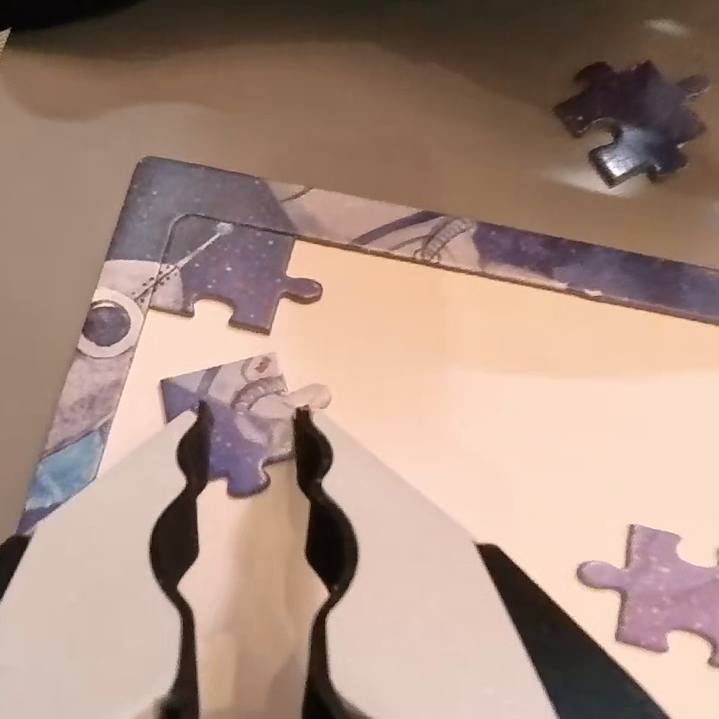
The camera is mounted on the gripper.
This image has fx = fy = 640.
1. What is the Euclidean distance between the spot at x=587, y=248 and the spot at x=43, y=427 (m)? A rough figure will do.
about 0.15 m
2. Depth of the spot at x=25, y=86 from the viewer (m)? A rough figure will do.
about 0.18 m
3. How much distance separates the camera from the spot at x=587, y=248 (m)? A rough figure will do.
about 0.18 m
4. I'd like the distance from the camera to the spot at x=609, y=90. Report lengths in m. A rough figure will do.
about 0.20 m
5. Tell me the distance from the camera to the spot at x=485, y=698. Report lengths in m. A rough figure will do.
about 0.07 m
